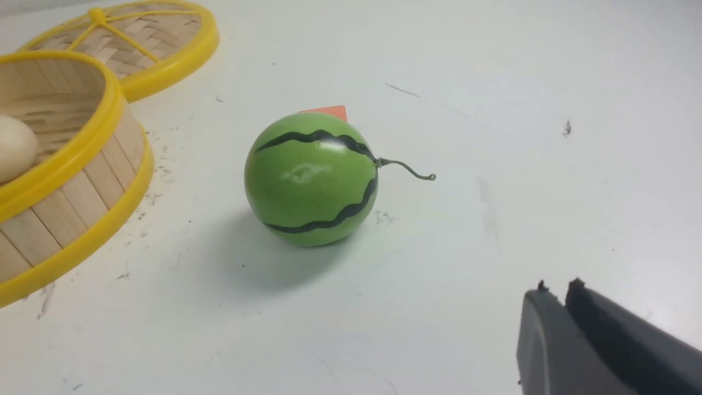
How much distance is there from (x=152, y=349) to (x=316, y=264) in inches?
3.87

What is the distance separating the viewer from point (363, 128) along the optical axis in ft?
1.275

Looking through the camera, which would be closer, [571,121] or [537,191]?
[537,191]

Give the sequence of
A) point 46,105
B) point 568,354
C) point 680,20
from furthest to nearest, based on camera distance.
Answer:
1. point 680,20
2. point 46,105
3. point 568,354

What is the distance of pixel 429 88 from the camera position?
42.0 centimetres

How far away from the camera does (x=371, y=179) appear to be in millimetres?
276

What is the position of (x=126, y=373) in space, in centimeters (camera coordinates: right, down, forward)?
(-12.0, 8.5, 25.5)

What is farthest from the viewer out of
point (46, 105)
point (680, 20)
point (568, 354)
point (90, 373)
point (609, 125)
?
point (680, 20)

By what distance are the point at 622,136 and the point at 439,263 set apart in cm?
16.8

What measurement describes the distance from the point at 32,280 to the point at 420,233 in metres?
0.236

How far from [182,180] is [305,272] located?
139 mm

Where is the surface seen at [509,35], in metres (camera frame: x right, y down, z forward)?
(0.139, -0.160, 0.469)

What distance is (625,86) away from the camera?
15.20 inches

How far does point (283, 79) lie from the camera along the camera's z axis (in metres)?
0.462

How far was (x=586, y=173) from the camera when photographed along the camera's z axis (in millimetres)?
321

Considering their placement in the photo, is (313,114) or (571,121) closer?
(313,114)

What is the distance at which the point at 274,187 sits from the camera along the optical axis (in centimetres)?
25.9

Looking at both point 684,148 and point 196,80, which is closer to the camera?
point 684,148

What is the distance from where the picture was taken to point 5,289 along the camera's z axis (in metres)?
0.296

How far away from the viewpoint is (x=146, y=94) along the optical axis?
46.6cm

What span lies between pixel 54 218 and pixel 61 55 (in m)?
0.179

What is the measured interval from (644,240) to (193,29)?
461 millimetres

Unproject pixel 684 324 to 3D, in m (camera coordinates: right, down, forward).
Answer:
(0.153, 0.056, 0.236)
